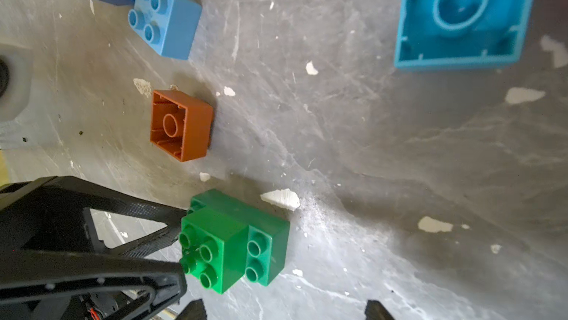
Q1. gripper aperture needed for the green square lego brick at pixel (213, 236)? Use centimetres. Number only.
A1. 3.5

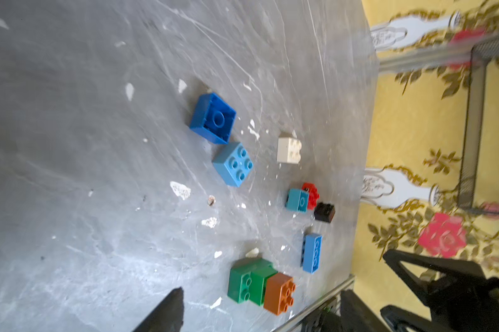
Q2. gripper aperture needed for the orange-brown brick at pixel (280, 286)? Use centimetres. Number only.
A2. 2.9

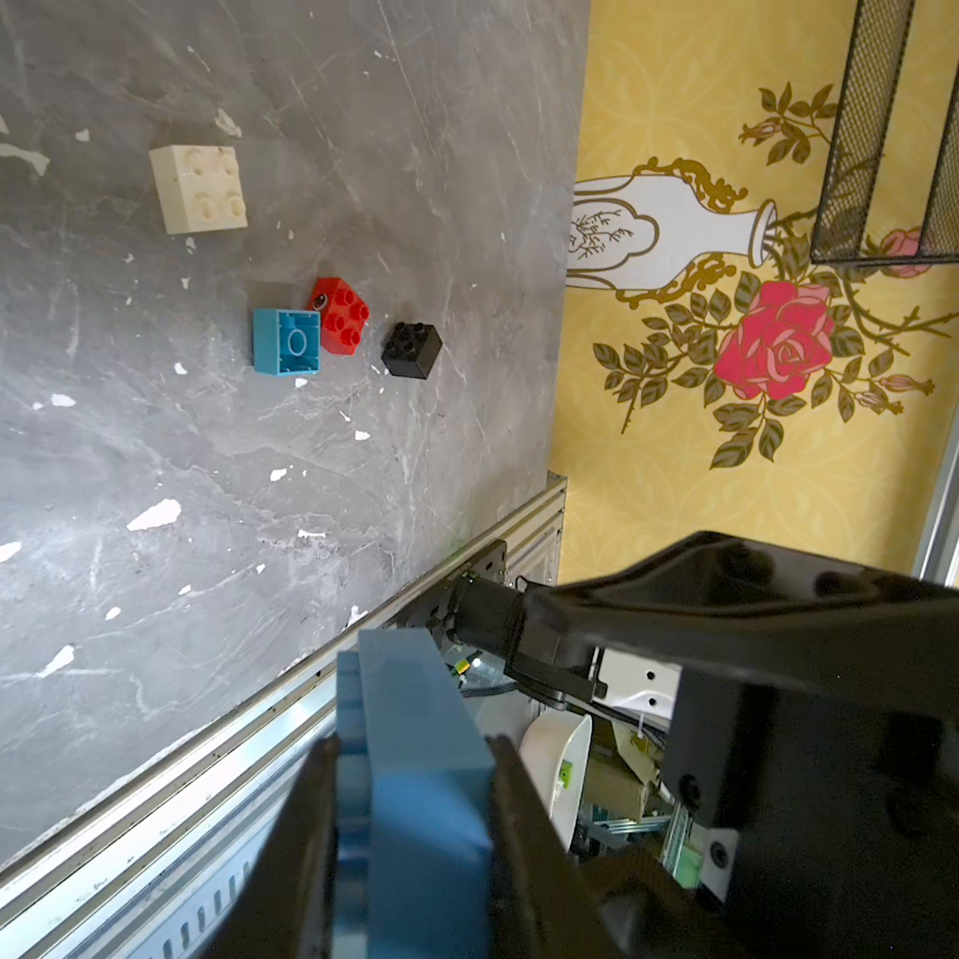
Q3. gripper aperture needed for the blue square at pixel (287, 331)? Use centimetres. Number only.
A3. 3.7

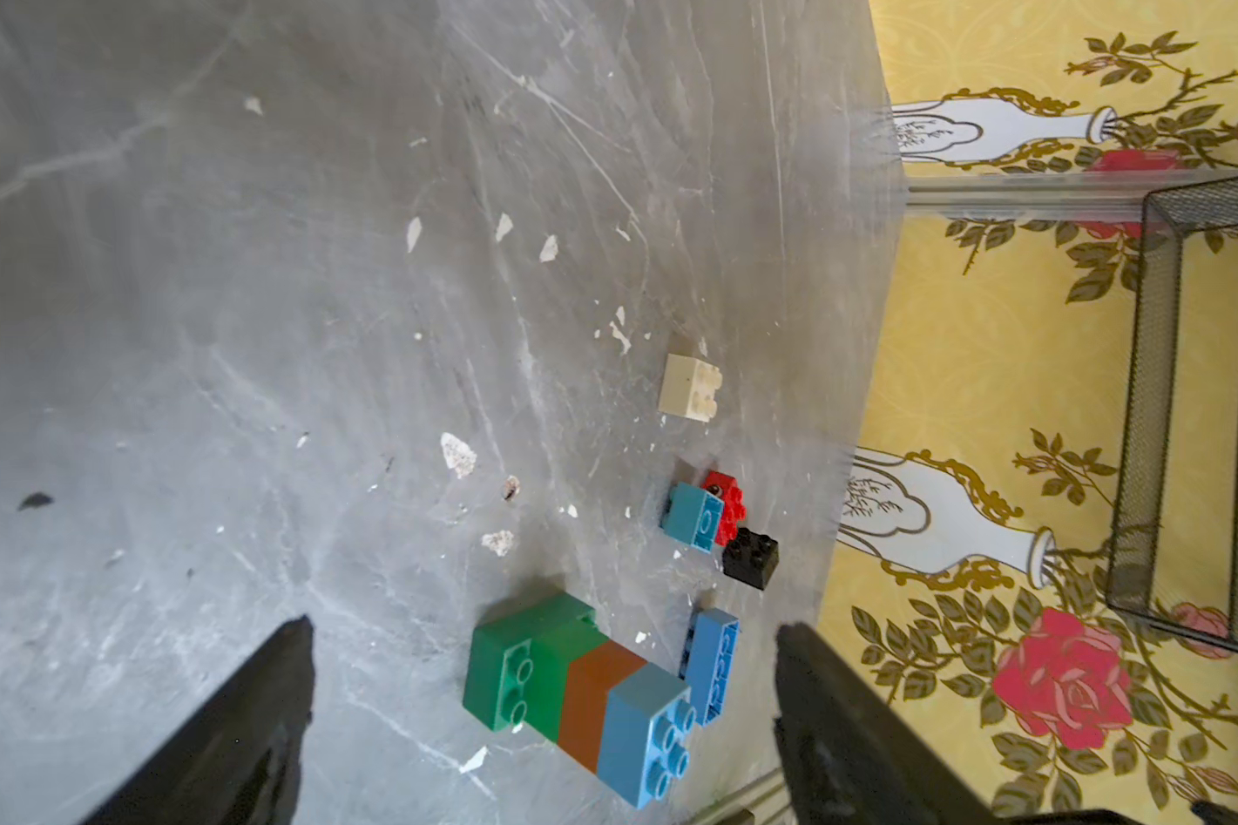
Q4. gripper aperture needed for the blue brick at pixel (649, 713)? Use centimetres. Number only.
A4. 2.9

